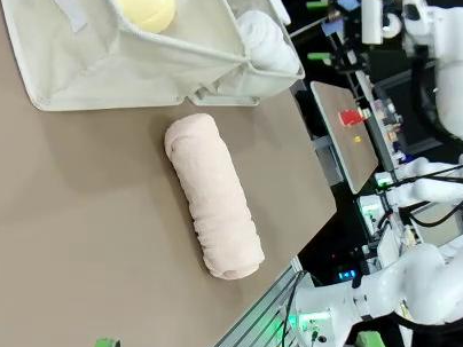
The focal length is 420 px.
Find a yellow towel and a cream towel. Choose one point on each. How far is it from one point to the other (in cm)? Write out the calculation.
Yellow towel: at (146, 1), depth ≈ 47.5 cm
Cream towel: at (196, 150), depth ≈ 50.6 cm
Offset across the image ≈ 20.9 cm
Depth offset = 50.6 - 47.5 = 3.1 cm
Distance = √(offset across the image² + depth offset²) = √(20.9² + 3.1²) = 21.1 cm
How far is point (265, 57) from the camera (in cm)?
68.0
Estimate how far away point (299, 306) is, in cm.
105.5
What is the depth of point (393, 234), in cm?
244.9
